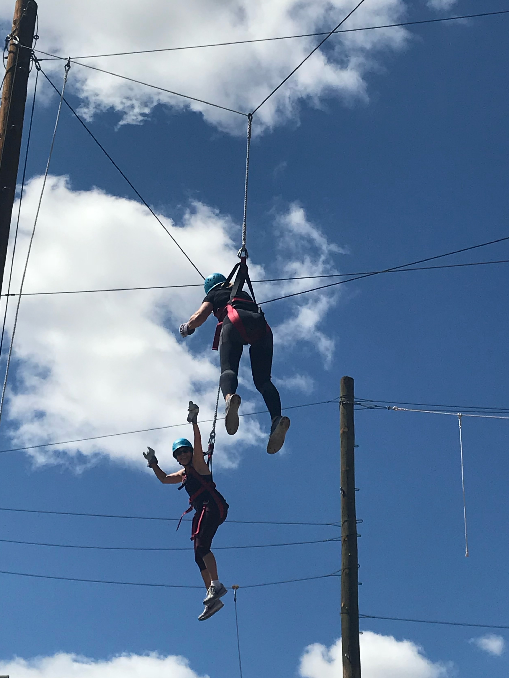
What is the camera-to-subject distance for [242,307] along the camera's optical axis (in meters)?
7.23

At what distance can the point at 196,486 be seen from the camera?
726cm

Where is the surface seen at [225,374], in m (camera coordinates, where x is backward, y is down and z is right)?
(-6.94, 0.29, -0.23)

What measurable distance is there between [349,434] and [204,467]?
14.4 ft

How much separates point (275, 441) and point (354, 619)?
4.30 metres

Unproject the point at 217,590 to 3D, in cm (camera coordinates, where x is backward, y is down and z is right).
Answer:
(-702, 202, -30)

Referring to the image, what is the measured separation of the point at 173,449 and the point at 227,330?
111 cm

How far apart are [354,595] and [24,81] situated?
22.1 feet

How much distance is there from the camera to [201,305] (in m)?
7.33

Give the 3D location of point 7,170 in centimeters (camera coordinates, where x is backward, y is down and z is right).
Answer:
(-742, -142, -208)

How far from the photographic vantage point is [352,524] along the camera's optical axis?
35.3 feet

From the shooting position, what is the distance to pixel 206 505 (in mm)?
7190

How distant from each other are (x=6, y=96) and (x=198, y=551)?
421 cm

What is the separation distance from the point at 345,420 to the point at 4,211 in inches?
226

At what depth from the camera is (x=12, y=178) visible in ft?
24.4

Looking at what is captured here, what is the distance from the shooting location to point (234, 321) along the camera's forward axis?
23.2 ft

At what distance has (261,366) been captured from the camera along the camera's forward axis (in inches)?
285

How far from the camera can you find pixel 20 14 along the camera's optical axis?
8.04 m
